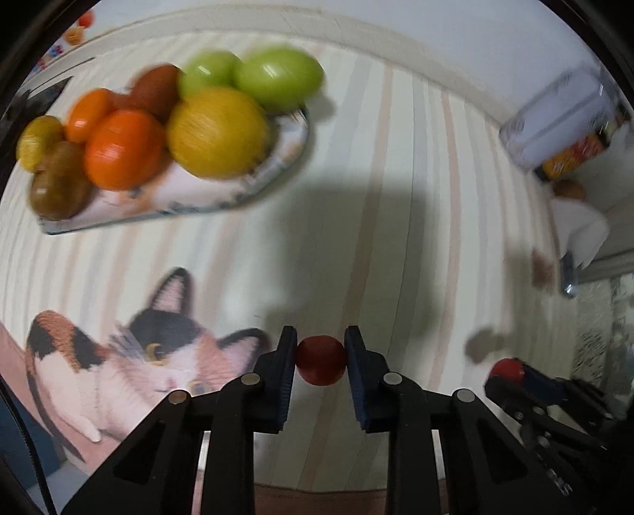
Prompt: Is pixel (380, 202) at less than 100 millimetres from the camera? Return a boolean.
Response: False

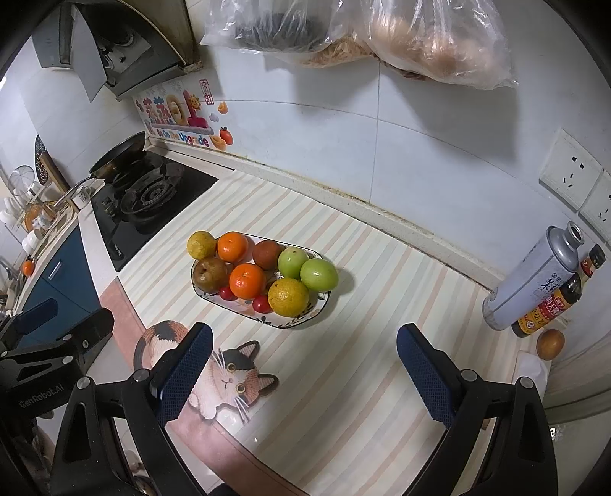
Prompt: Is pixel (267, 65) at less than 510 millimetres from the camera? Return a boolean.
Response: True

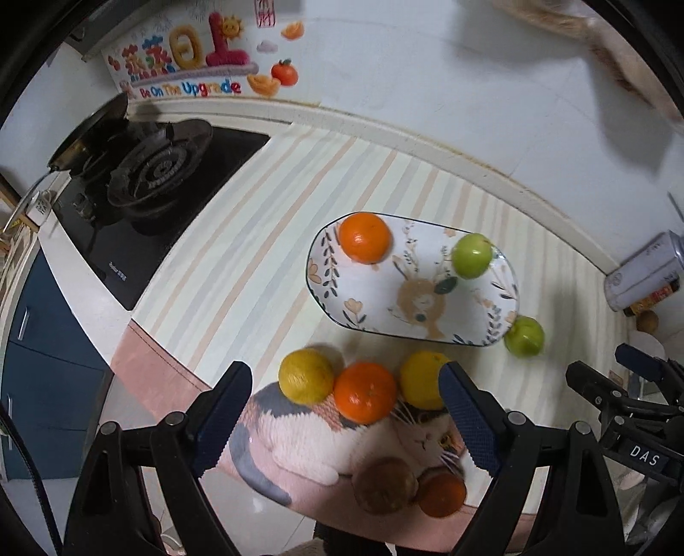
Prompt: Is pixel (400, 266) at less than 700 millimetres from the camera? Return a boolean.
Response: True

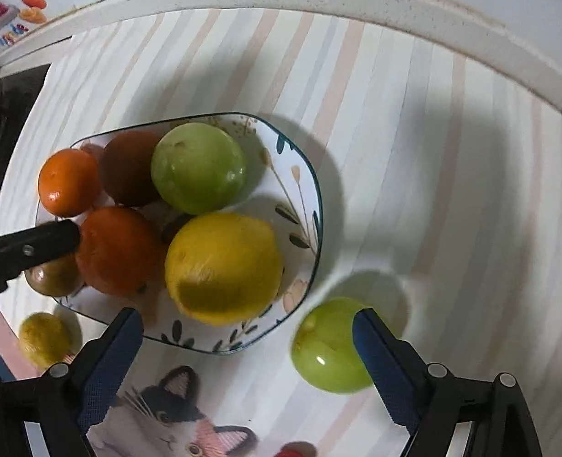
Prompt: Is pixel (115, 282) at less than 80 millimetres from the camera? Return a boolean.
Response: False

